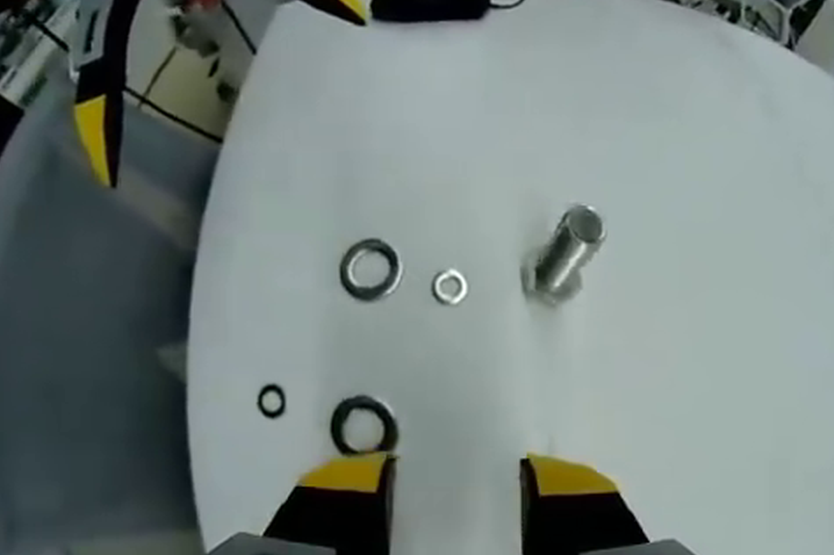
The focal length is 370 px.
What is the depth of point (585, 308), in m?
0.193
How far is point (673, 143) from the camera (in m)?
0.225
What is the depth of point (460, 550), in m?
0.159
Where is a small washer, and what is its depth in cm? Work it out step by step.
Location: (367, 294)
Endpoints: (342, 283), (397, 256)
Span in pixels = sqrt((397 - 342)**2 + (283 - 256)**2) = 61 px
True span ~ 3.4 cm
Distance = focal length * true span / span in pixels = 370 * 3.4 / 61 = 20.6 cm
